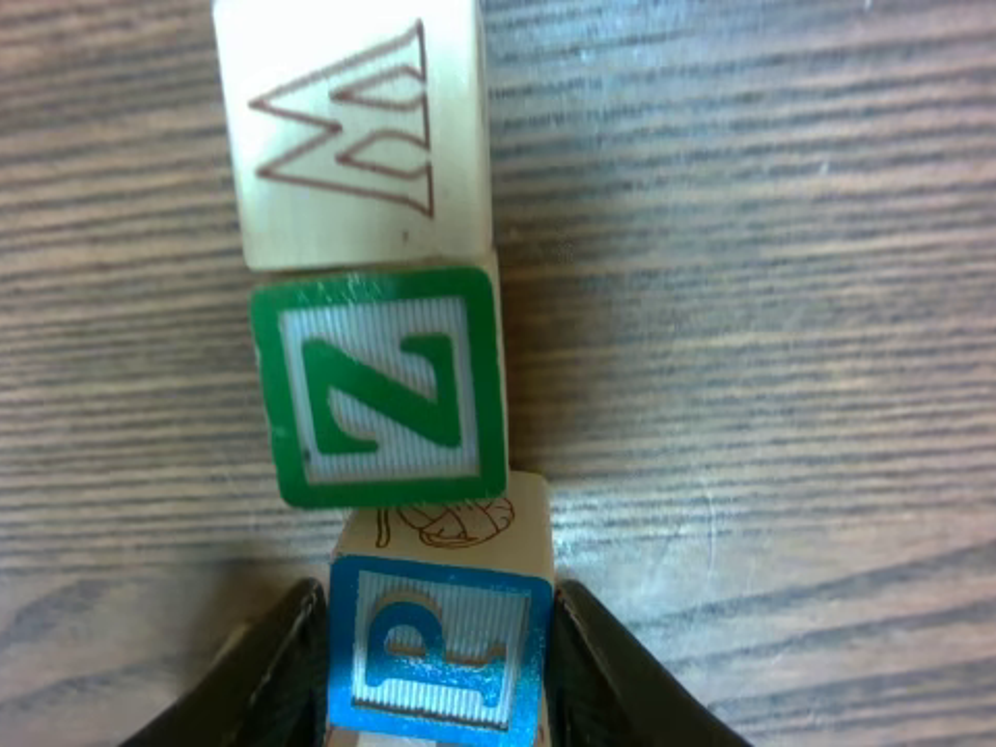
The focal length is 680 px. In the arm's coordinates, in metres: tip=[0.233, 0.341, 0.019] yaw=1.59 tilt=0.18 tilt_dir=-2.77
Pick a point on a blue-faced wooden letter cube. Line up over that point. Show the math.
Blue-faced wooden letter cube: pixel (438, 567)
Spot straight below the gripper: (434, 617)
Error right in the image ≈ 0.000 m
Error up in the image ≈ 0.012 m
Image right, in the arm's axes = (cos(yaw), sin(yaw)) = (cos(1.59), sin(1.59)) = (-0.019, 1.000)
Image up, in the arm's axes = (-sin(yaw), cos(yaw)) = (-1.000, -0.019)
Move = error right × image right + error up × image up = 0.000 × (-0.019, 1.000) + 0.012 × (-1.000, -0.019) = (-0.012, 0.000) m
New position = tip + move = (0.233, 0.341) + (-0.012, 0.000) = (0.221, 0.341) m
Length of the move = √((-0.012)² + 0.000²) = 0.012 m
Lined up before moving (within 0.02 m)? 0.012 < 0.02, so yes
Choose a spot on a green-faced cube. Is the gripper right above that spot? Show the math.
Green-faced cube: pixel (380, 343)
Spot straight below the gripper: (434, 617)
Error right in the image ≈ -0.006 m
Error up in the image ≈ 0.040 m
Image right, in the arm's axes = (cos(yaw), sin(yaw)) = (cos(1.59), sin(1.59)) = (-0.019, 1.000)
Image up, in the arm's axes = (-sin(yaw), cos(yaw)) = (-1.000, -0.019)
Move = error right × image right + error up × image up = -0.006 × (-0.019, 1.000) + 0.040 × (-1.000, -0.019) = (-0.040, -0.007) m
New position = tip + move = (0.233, 0.341) + (-0.040, -0.007) = (0.193, 0.334) m
Length of the move = √((-0.040)² + (-0.007)²) = 0.041 m
Lined up (within 0.02 m)? 0.041 ≥ 0.02, so no
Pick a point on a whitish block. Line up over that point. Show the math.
Whitish block: pixel (351, 73)
Spot straight below the gripper: (434, 617)
Error right in the image ≈ -0.010 m
Error up in the image ≈ 0.071 m
Image right, in the arm's axes = (cos(yaw), sin(yaw)) = (cos(1.59), sin(1.59)) = (-0.019, 1.000)
Image up, in the arm's axes = (-sin(yaw), cos(yaw)) = (-1.000, -0.019)
Move = error right × image right + error up × image up = -0.010 × (-0.019, 1.000) + 0.071 × (-1.000, -0.019) = (-0.071, -0.011) m
New position = tip + move = (0.233, 0.341) + (-0.071, -0.011) = (0.162, 0.330) m
Length of the move = √((-0.071)² + (-0.011)²) = 0.072 m
Lined up before moving (within 0.02 m)? 0.072 ≥ 0.02, so no
